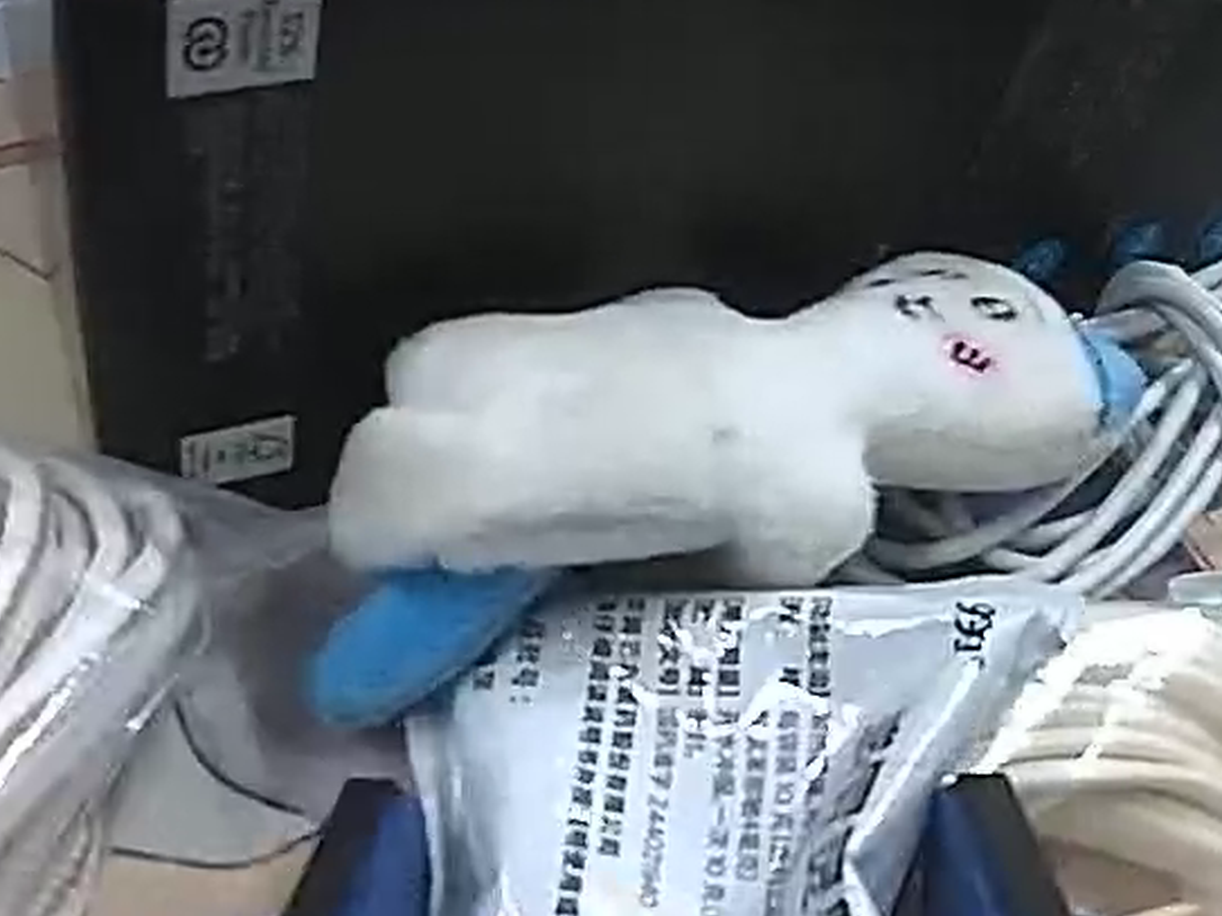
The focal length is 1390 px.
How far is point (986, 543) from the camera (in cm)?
15.5
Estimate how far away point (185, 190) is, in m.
0.112
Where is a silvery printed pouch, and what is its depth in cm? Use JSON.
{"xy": [689, 899], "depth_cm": 11.2}
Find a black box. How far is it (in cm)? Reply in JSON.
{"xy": [689, 88], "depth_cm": 13.0}
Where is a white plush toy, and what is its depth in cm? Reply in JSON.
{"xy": [712, 426], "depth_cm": 12.2}
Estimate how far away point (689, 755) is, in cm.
12.1
